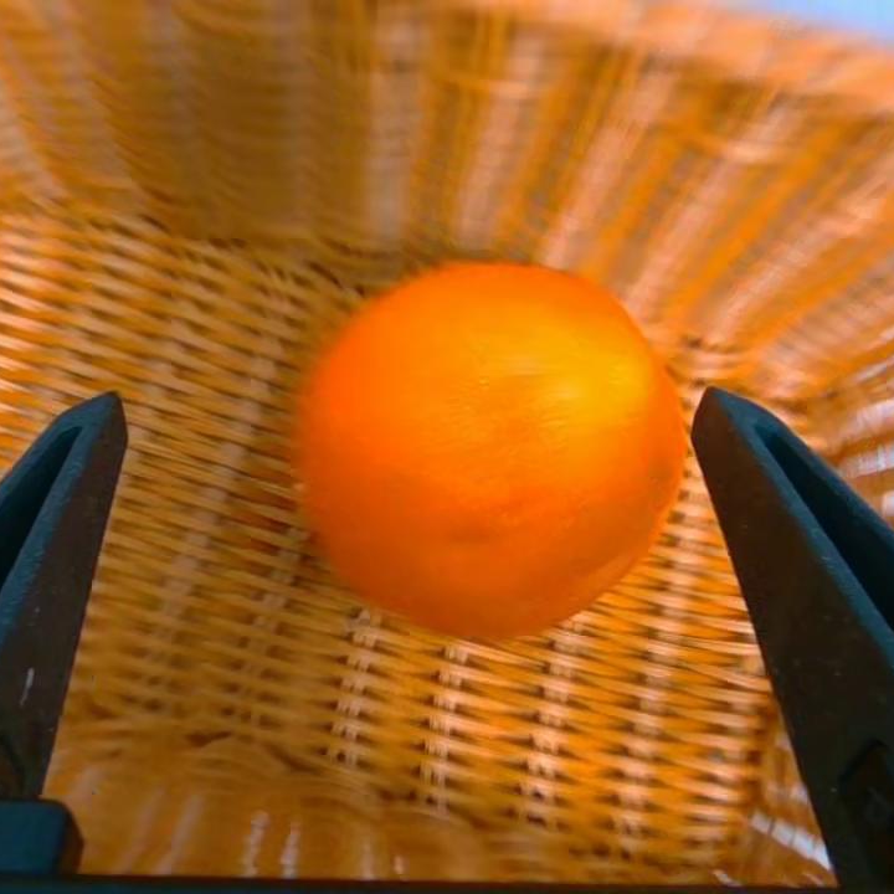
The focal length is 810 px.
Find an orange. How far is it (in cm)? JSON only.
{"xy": [491, 448], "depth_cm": 12.9}
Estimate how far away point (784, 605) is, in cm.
9.7
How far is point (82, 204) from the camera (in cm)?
20.9
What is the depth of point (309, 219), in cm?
19.7
